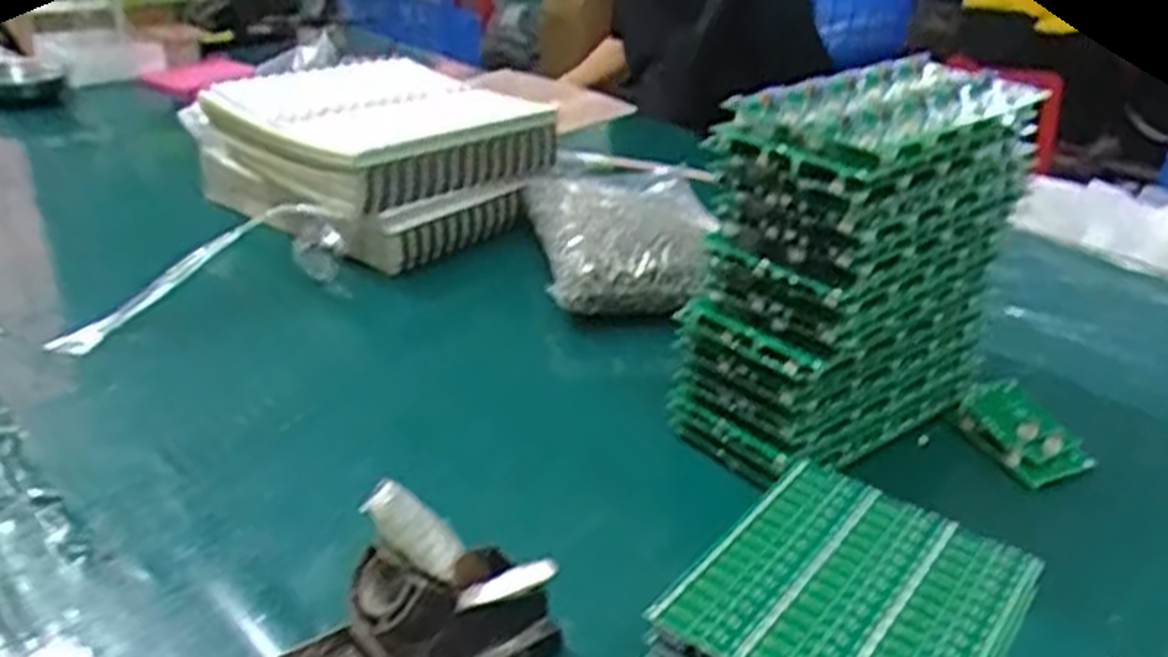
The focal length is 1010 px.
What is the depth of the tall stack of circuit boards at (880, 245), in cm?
67.2
